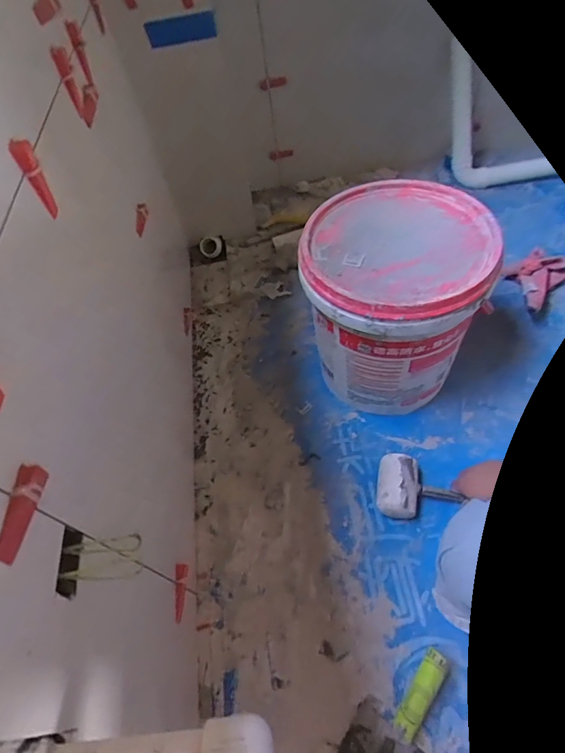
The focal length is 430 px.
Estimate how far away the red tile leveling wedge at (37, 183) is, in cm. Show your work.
Opposite edges: (12, 139), (58, 214)
True size ~ 9.2 cm
Size in pixels = sqrt((58 - 12)**2 + (214 - 139)**2) = 88 px
Distance from the camera = focal length * true size / size in pixels = 430 * 9.2 / 88 = 45.0 cm
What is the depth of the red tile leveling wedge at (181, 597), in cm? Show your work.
Opposite edges: (181, 563), (180, 622)
True size ~ 8.9 cm
Size in pixels = sqrt((181 - 180)**2 + (622 - 563)**2) = 59 px
Distance from the camera = focal length * true size / size in pixels = 430 * 8.9 / 59 = 64.9 cm
